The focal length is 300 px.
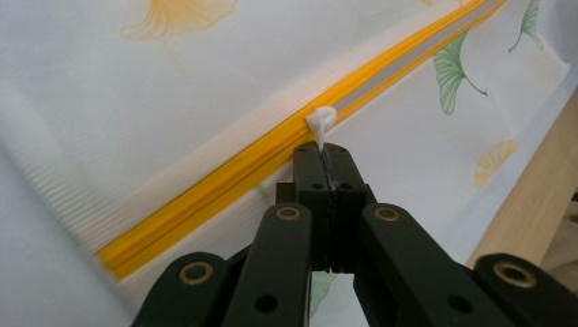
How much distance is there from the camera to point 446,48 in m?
0.192

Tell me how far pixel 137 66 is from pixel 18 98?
0.040 metres

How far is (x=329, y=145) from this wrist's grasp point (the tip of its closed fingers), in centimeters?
1.3

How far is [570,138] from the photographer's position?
0.916 feet

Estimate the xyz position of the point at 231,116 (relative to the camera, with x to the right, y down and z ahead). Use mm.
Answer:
(-26, -21, 130)

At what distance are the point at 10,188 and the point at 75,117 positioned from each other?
3.0cm

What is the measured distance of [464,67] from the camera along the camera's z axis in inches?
7.77

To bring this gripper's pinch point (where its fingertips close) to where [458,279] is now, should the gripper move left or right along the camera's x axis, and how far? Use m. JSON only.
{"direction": "right", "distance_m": 0.020}

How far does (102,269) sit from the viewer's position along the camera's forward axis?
0.299ft

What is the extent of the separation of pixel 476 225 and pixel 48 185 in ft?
0.739

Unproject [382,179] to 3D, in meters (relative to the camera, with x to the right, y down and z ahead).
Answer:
(0.050, 0.008, 0.159)

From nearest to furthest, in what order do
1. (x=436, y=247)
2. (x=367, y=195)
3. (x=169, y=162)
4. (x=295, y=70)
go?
1. (x=436, y=247)
2. (x=367, y=195)
3. (x=169, y=162)
4. (x=295, y=70)

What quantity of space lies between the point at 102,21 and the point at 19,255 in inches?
3.49

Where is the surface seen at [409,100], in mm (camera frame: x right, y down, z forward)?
(71, -38, 174)

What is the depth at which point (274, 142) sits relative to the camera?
12.4 centimetres

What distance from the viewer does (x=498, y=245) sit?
21.0 cm

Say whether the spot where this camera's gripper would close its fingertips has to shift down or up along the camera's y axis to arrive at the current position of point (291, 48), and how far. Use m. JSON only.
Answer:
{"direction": "up", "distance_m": 0.059}

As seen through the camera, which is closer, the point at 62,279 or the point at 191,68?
the point at 62,279

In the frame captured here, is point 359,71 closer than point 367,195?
No

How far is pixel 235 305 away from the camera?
4.8 cm

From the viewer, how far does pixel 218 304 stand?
2.12 inches

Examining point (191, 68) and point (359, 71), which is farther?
point (359, 71)

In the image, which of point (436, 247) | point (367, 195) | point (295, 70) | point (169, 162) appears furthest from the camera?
point (295, 70)

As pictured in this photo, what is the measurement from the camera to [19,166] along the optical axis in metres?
0.099

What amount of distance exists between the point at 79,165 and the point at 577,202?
1.362 feet

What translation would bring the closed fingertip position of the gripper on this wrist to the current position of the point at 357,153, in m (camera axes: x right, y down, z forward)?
(0.026, -0.007, 0.044)

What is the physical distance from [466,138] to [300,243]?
17.3 centimetres
